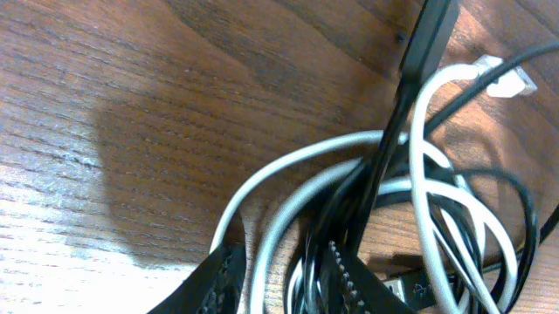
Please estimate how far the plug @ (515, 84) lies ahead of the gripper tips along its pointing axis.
4.8 centimeters.
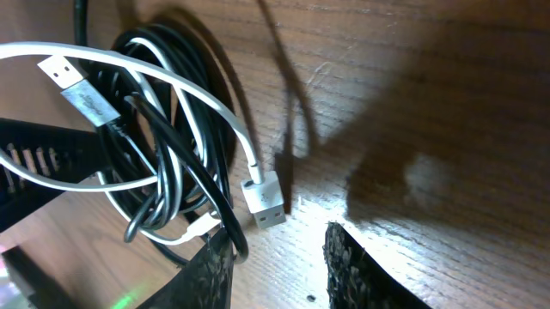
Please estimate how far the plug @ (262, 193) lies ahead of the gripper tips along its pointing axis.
2.0 centimeters.
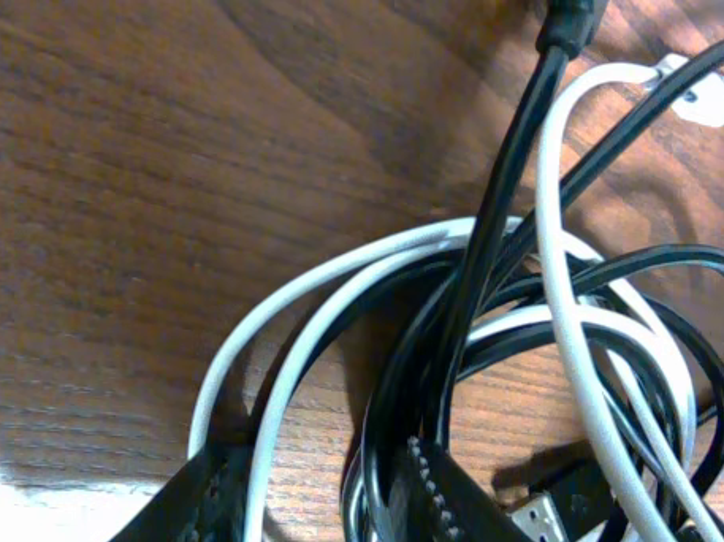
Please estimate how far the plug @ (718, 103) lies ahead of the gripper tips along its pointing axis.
5.4 centimeters.
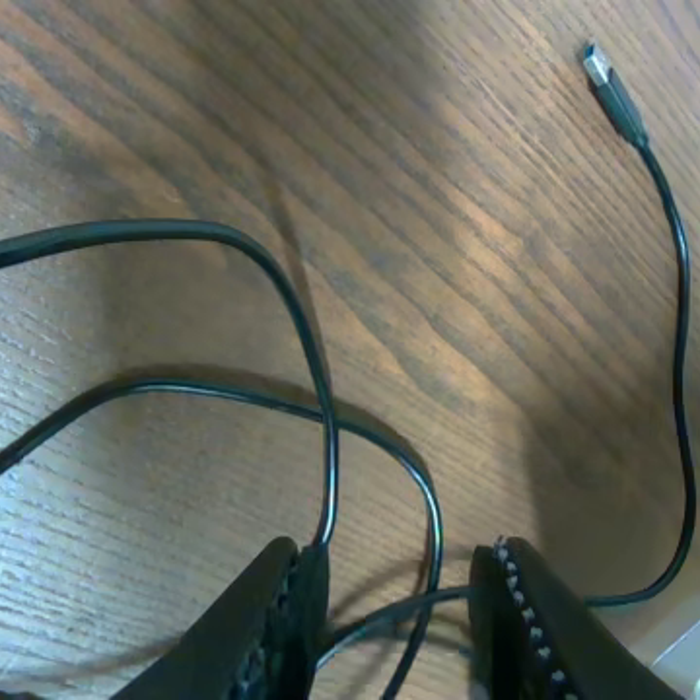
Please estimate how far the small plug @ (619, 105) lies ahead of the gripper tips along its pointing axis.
20.4 centimeters.
